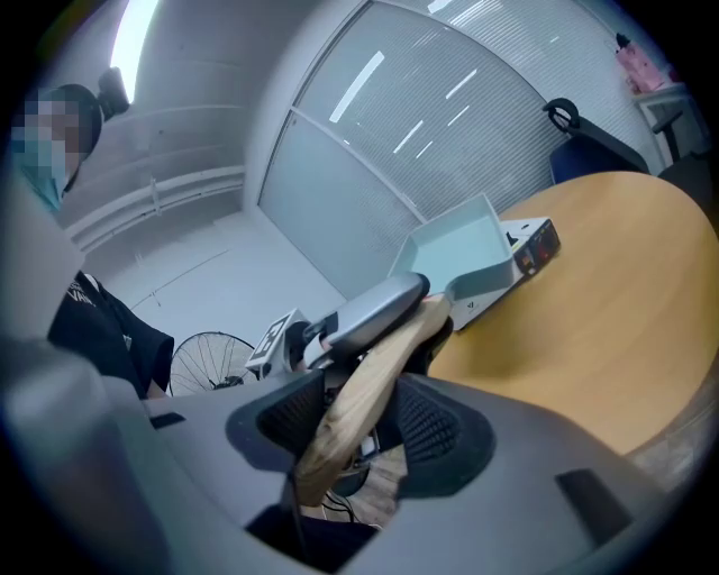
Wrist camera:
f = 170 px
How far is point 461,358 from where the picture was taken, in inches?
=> Depth: 11.4 in.
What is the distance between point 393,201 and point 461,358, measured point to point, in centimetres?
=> Best guess: 108.3 cm.
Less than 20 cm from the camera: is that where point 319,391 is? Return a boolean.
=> True
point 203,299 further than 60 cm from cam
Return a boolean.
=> True
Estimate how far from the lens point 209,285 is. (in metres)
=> It's roughly 1.226 m from the lens.
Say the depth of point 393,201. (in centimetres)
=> Its depth is about 108.5 cm.
